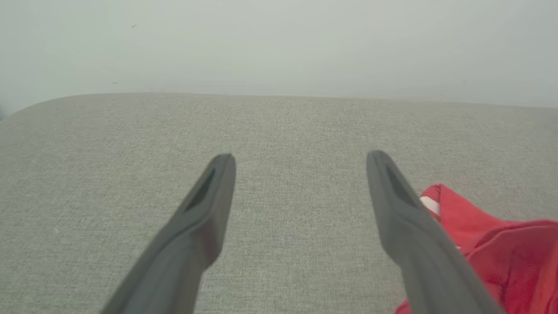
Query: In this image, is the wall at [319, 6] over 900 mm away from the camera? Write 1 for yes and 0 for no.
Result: 0
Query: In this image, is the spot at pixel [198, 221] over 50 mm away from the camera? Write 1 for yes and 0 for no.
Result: 1
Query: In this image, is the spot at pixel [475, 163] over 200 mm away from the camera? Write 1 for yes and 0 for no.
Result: 1
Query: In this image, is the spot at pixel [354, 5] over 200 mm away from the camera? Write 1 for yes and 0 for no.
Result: 1
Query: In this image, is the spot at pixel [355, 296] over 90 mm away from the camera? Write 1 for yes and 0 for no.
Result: 1
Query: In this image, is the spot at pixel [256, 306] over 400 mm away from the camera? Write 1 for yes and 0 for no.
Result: 0
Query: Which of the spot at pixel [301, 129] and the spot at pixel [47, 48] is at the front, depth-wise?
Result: the spot at pixel [301, 129]
